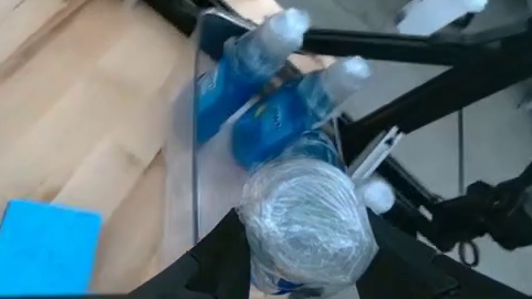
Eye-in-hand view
Would you mind estimating how wide the bottle near <257, 52> is? No need to be exact.

Approx. 4 centimetres.

Estimate depth: the bottle near <257, 52>. No need to be exact.

Approx. 28 centimetres.

I want to know how far the bottle near <257, 52> is from the light blue sponge near <42, 254>. No need to be exact.

Approx. 21 centimetres.

